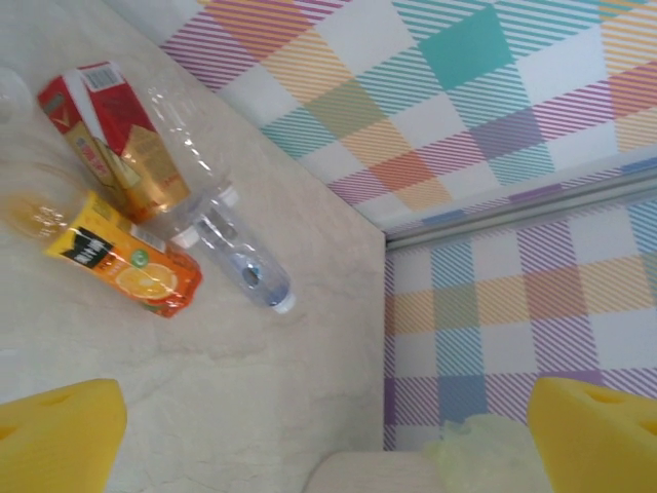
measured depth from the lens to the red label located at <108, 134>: 34.5 cm
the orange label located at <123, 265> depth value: 33.6 cm
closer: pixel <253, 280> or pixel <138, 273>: pixel <138, 273>
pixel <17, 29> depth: 35.9 cm
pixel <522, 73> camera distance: 50.1 cm
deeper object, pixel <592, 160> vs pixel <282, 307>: pixel <592, 160>
